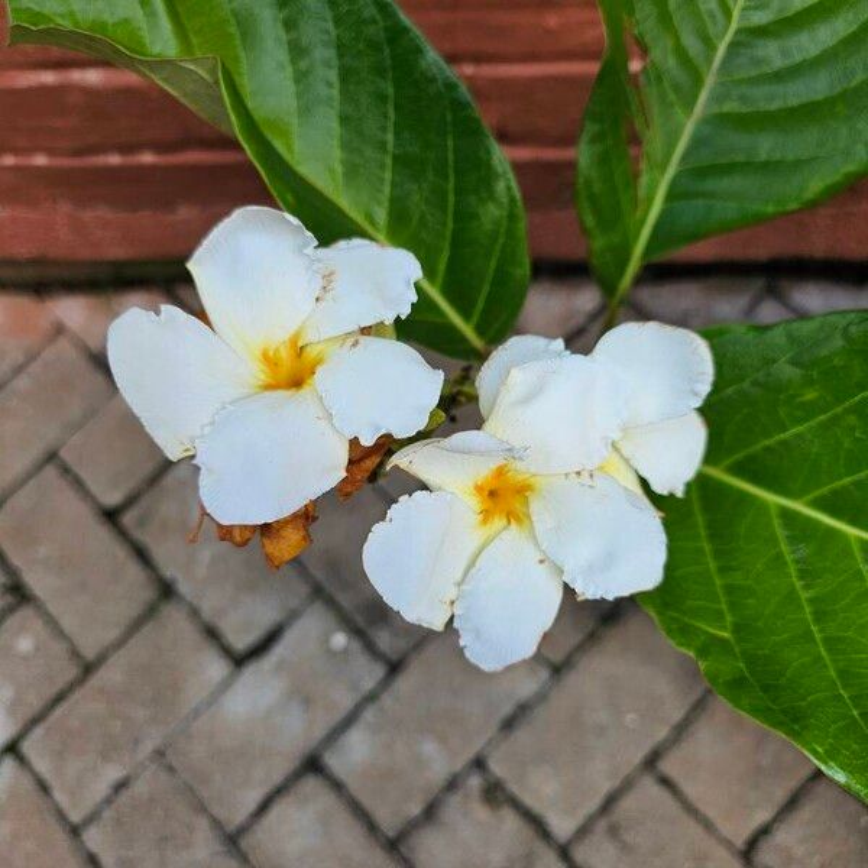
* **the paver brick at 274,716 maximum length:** 156 millimeters
